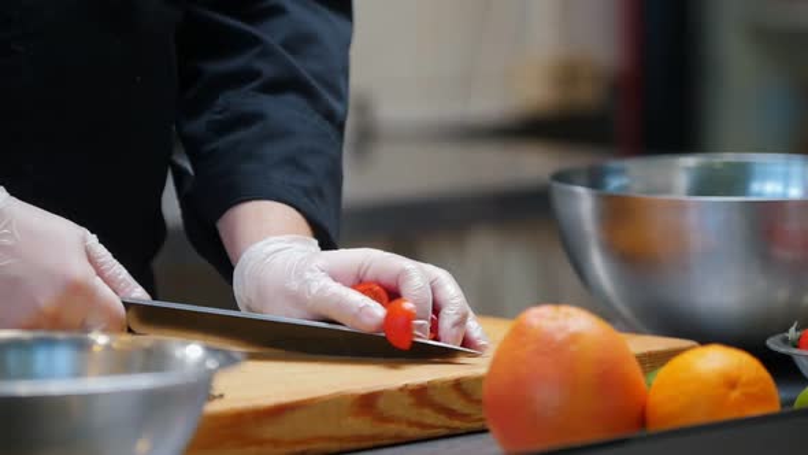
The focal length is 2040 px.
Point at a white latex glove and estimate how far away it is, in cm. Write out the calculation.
Location: (334, 277)
Edges: (236, 266), (471, 313)
Span in the image = √((471 - 236)² + (313 - 266)²) = 240 px
True span ≈ 14.8 cm
Distance = focal length · true span / span in the image = 2040 · 14.8 / 240 = 125.8 cm
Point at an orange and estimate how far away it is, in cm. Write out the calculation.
Location: (710, 388)
Edges: (648, 398), (771, 378)
Span in the image = √((771 - 648)² + (398 - 378)²) = 125 px
True span ≈ 6.0 cm
Distance = focal length · true span / span in the image = 2040 · 6.0 / 125 = 97.9 cm
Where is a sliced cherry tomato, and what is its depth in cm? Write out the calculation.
Location: (400, 324)
Edges: (399, 348), (400, 299)
Span in the image = √((400 - 399)² + (348 - 299)²) = 49 px
True span ≈ 2.8 cm
Distance = focal length · true span / span in the image = 2040 · 2.8 / 49 = 116.6 cm
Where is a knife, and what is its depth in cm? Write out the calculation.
Location: (270, 332)
Edges: (128, 315), (478, 354)
Span in the image = √((478 - 128)² + (354 - 315)²) = 352 px
True span ≈ 21.0 cm
Distance = focal length · true span / span in the image = 2040 · 21.0 / 352 = 121.7 cm
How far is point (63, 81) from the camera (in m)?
1.35
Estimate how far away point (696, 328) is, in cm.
127.4
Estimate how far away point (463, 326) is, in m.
1.23
